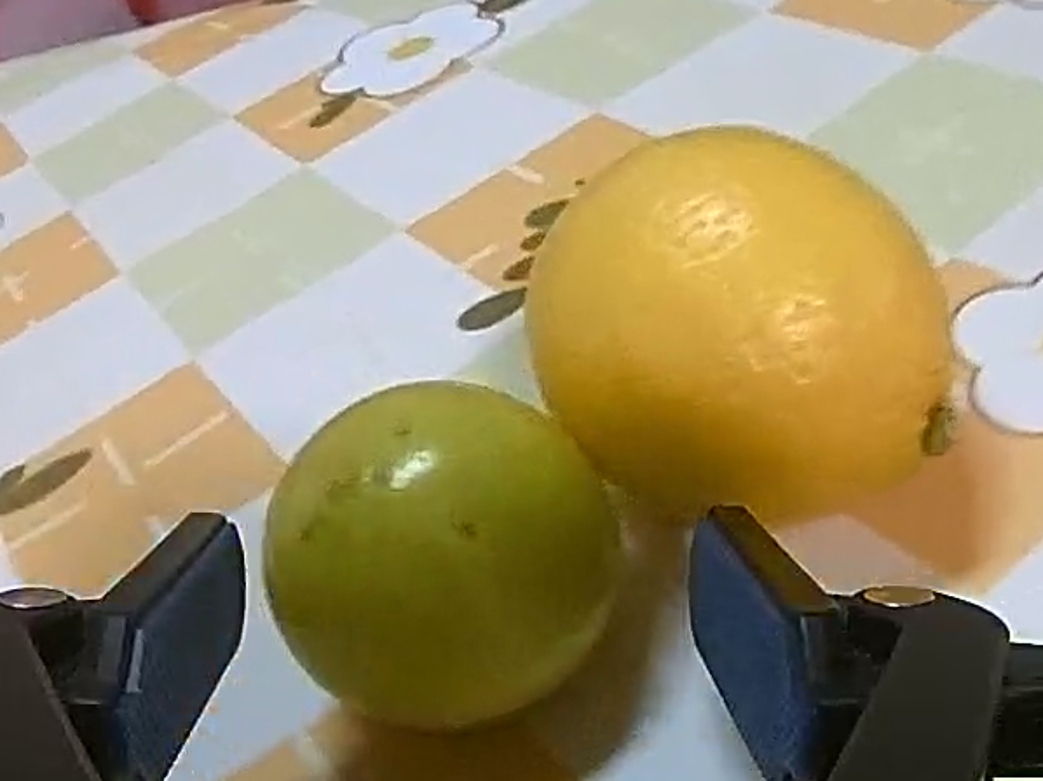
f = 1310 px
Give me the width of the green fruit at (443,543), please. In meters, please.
Just about 0.046 m.

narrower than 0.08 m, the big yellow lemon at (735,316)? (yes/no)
Yes

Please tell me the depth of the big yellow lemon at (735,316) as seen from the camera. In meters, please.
About 0.161 m from the camera.

